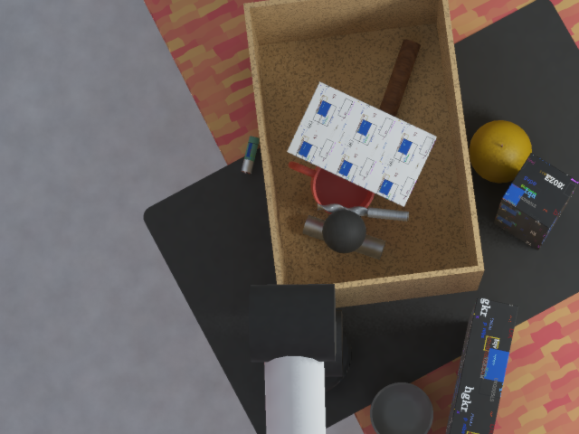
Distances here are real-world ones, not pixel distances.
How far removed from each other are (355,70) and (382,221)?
21.4 centimetres

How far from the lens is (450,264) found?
9.838ft

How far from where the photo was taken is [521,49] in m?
3.041

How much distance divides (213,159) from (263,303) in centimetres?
130.3

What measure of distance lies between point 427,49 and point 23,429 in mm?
1042

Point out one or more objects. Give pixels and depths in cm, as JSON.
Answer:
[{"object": "bowl", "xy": [402, 410], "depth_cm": 297.2}]

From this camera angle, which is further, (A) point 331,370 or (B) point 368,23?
(B) point 368,23

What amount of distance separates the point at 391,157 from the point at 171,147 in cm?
92.4

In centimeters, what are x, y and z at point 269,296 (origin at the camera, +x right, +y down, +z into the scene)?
(-2.2, 8.6, 241.5)

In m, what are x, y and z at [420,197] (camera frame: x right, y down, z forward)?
(0.178, -0.026, 3.014)

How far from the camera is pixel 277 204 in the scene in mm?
2977

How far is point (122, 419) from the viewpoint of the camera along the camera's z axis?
363.8cm

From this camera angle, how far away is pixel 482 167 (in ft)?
9.704

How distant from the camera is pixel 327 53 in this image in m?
3.048

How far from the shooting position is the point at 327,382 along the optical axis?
295.1 centimetres

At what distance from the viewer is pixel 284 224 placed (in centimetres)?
301.6

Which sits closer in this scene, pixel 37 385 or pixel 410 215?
pixel 410 215

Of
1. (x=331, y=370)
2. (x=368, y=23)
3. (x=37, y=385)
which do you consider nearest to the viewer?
(x=331, y=370)
